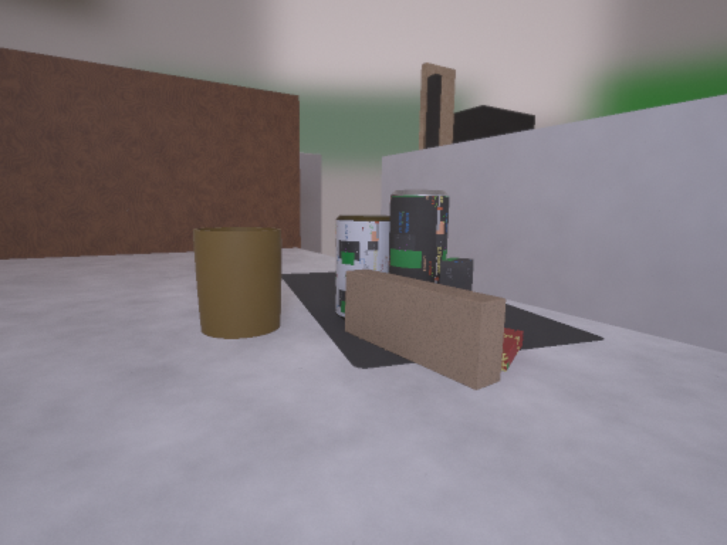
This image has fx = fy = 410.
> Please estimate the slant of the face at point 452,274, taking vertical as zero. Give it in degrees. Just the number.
0
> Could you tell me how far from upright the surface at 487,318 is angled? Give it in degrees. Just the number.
0
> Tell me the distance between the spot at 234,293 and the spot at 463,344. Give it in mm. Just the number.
202
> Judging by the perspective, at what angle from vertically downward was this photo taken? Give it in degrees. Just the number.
81
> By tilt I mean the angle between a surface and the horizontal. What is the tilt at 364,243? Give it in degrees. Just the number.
90
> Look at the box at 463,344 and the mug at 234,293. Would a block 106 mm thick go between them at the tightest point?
No
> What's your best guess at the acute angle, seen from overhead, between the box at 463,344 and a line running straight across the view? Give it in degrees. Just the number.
54
